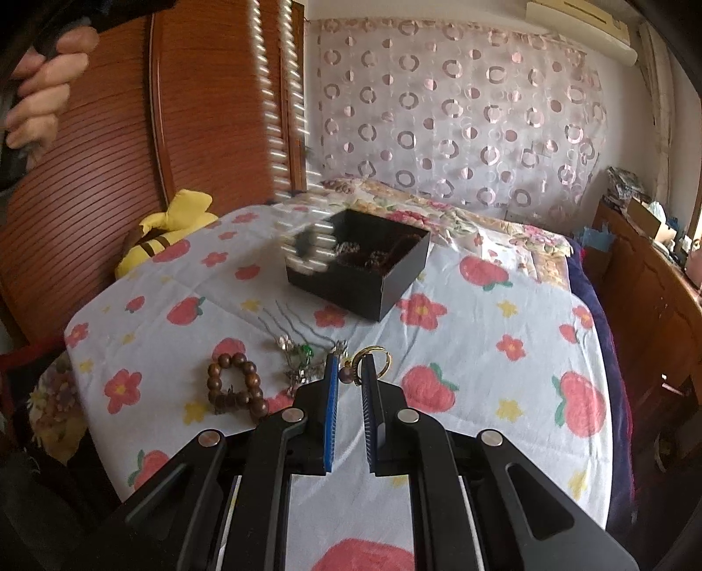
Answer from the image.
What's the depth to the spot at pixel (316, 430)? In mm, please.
roughly 76 mm

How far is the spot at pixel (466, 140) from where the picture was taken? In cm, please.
roughly 157.9 cm

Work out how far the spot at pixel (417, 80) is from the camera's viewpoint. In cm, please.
roughly 143.7 cm

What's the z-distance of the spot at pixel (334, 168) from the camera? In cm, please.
roughly 215.5 cm

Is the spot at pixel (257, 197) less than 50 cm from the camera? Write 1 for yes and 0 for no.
0

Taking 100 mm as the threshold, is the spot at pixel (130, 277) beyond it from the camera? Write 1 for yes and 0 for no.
1

